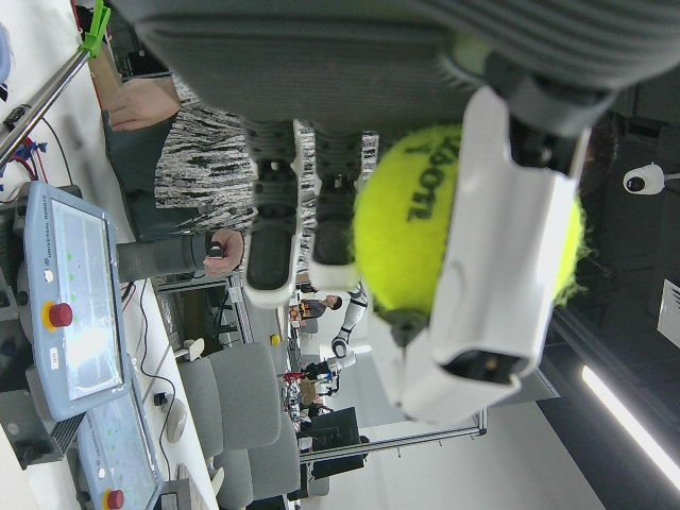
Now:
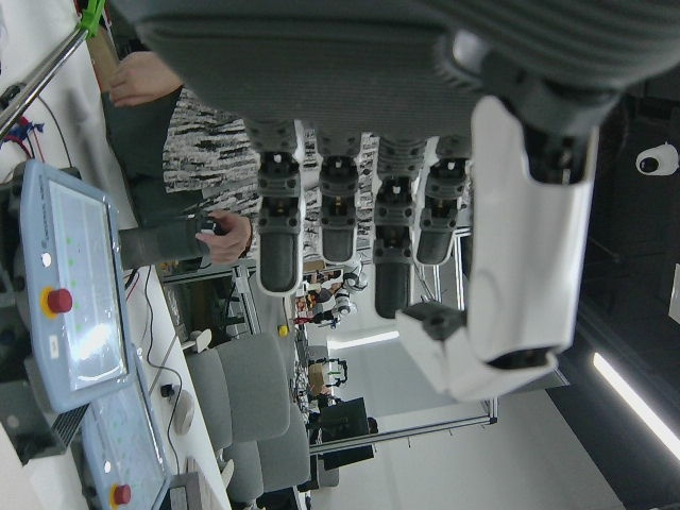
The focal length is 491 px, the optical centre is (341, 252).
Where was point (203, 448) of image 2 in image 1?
[194, 456]
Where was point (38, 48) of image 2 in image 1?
[43, 70]
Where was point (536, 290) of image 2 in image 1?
moved
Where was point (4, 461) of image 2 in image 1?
[4, 466]
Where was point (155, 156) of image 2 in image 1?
[149, 172]
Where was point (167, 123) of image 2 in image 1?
[162, 142]
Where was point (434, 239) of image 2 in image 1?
moved
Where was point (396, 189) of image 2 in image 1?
moved
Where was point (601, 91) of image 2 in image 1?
on the gripper
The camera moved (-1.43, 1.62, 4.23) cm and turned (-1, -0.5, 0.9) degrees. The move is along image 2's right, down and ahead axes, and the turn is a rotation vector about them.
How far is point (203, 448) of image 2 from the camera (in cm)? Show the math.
In image 1: (194, 456)
Lens distortion: small
With the camera's turn undone = (194, 456) rotated by (1, 0.5, -0.9) degrees = (203, 448)
Shift in x = 203 - 203 = 0 px, too small to triangulate
Depth: about 141.7 cm
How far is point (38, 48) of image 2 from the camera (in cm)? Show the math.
In image 1: (43, 70)
Lens distortion: small
With the camera's turn undone = (43, 70) rotated by (1, 0.5, -0.9) degrees = (44, 66)
Shift in y = 66 - 48 = 18 px
Pixels from centre = 66 - 252 = -186 px
Depth = (focal length * move down - pixels from centre * move ahead) / shift = (491 * 1.62 - (-186) * 4.23) / 18 = (795.42 - (-786.78)) / 18 = 1582.2 / 18 = 87.9 cm
